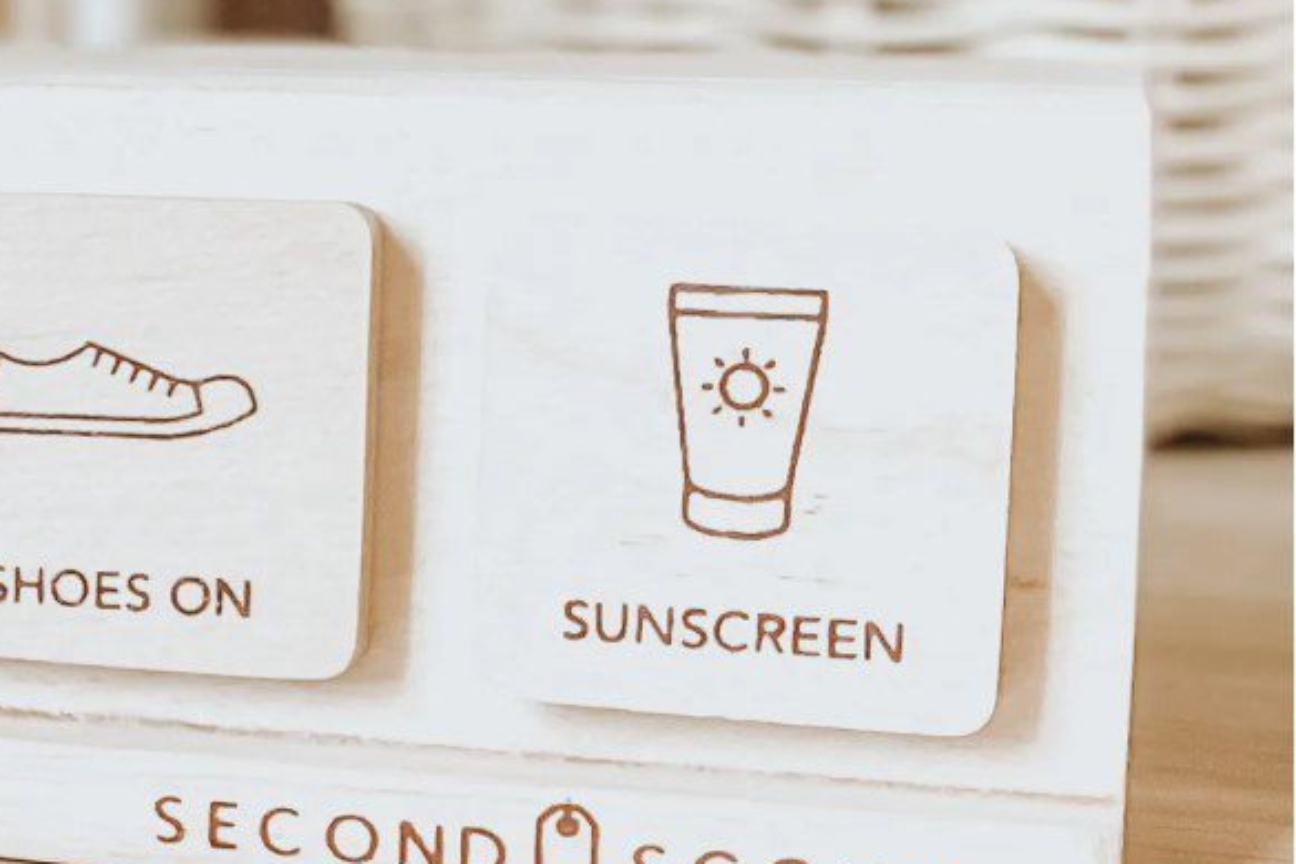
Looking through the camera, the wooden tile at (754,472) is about 32.8 centimetres away.
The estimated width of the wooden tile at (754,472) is 4.0 centimetres.
